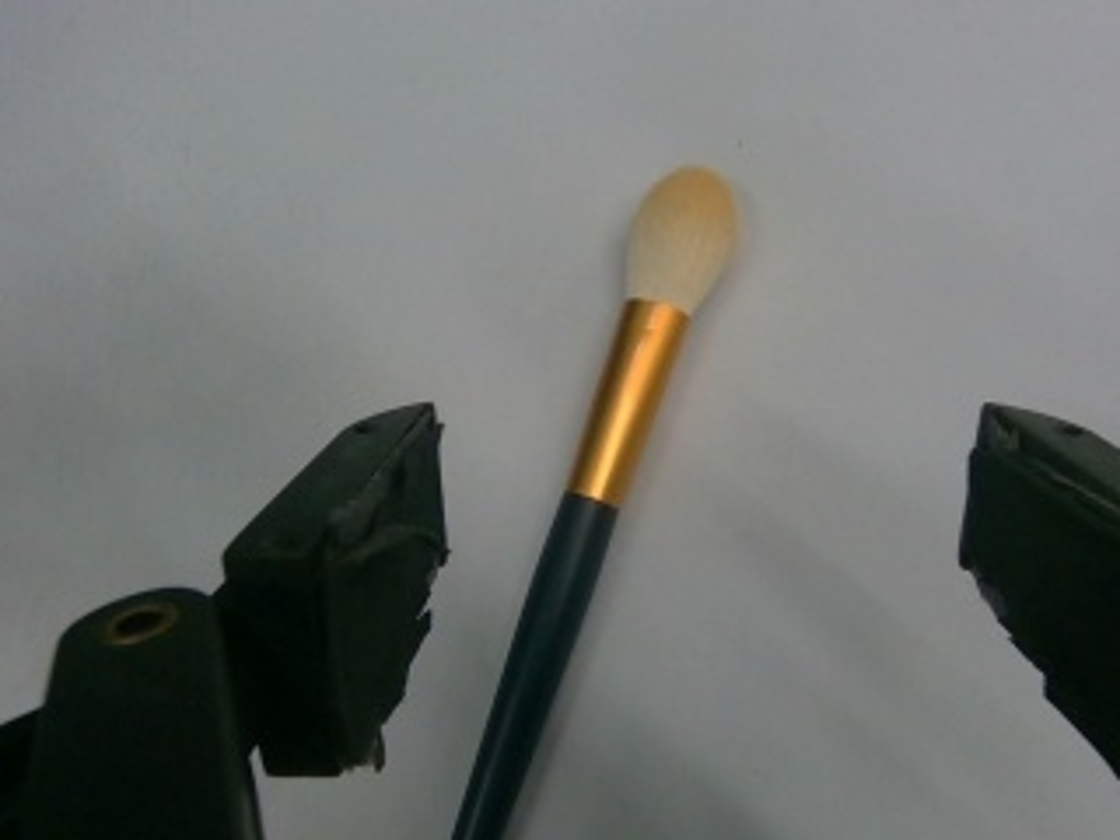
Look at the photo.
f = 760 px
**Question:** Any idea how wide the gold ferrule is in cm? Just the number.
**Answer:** 1.3

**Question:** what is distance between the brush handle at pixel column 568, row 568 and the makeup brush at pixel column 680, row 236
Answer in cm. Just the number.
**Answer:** 7.7

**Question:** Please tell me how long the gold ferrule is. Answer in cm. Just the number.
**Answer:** 4.6

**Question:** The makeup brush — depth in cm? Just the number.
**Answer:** 17.0

